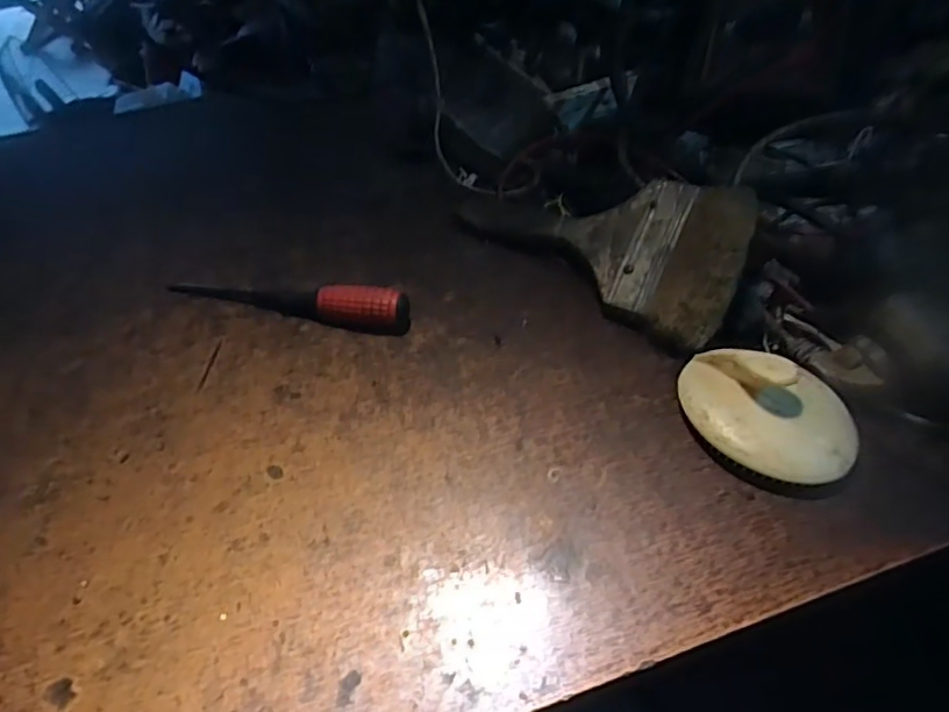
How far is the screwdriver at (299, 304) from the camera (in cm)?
43.2
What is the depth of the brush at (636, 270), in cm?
43.5
